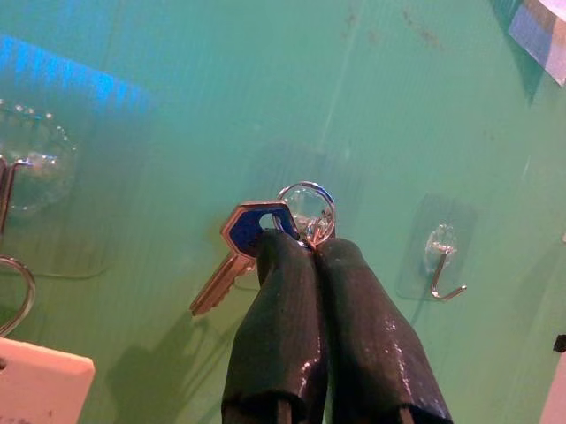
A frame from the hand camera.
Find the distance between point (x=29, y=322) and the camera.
About 10.1 cm.

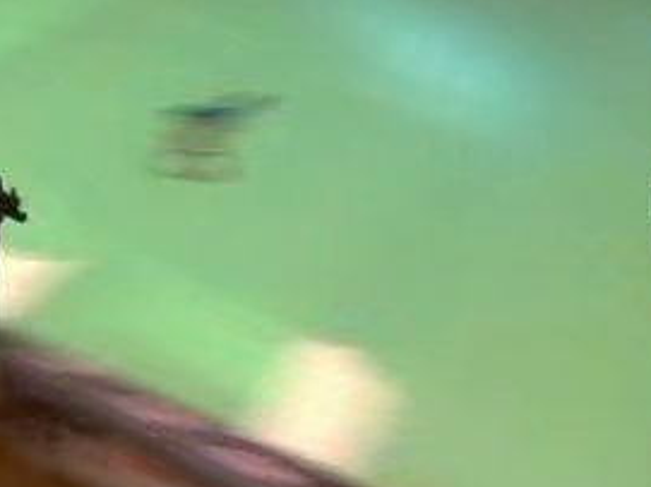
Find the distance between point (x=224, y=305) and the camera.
About 36.7 cm.

